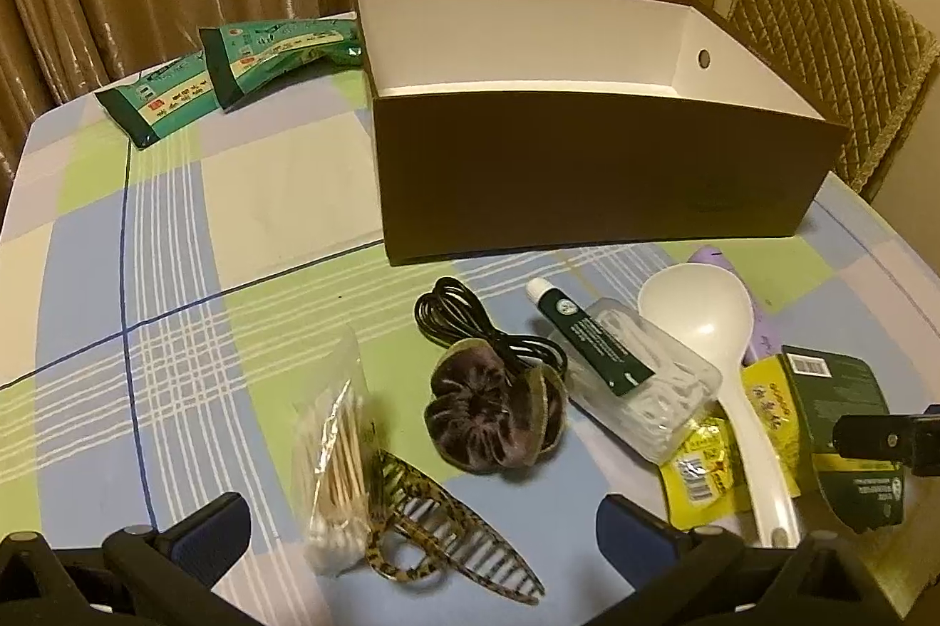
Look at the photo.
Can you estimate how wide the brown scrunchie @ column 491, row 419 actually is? Roughly 6.5 cm
